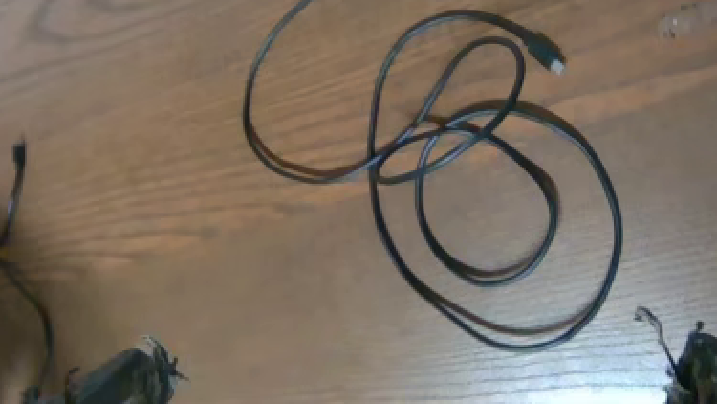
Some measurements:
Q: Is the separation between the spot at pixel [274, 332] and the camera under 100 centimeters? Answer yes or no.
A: yes
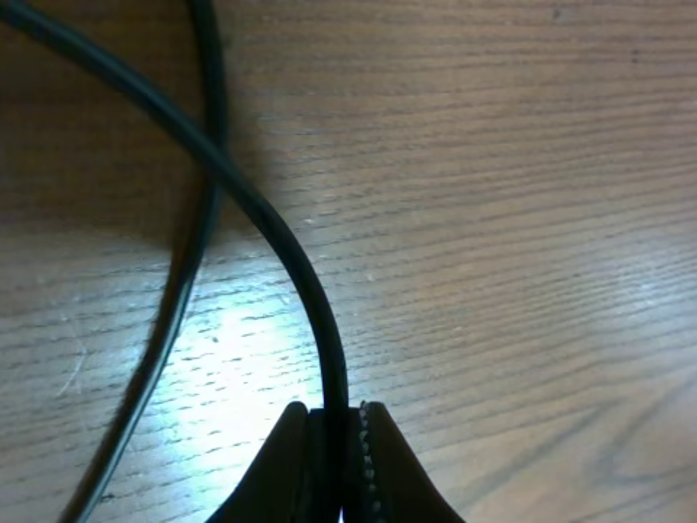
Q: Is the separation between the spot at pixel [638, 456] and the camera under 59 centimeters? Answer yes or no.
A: yes
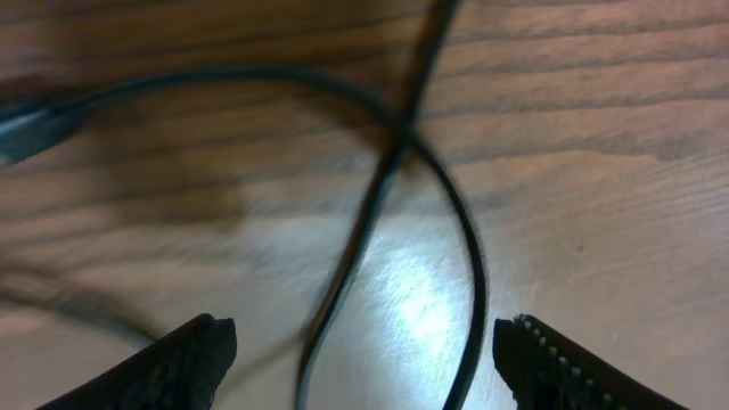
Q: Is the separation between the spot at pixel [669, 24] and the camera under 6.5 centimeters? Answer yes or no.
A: no
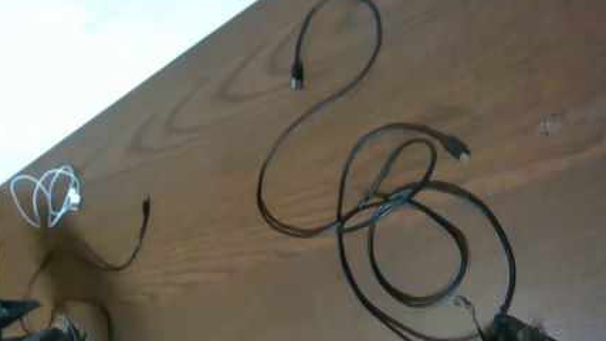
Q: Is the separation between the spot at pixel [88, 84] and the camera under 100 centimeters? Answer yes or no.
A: yes
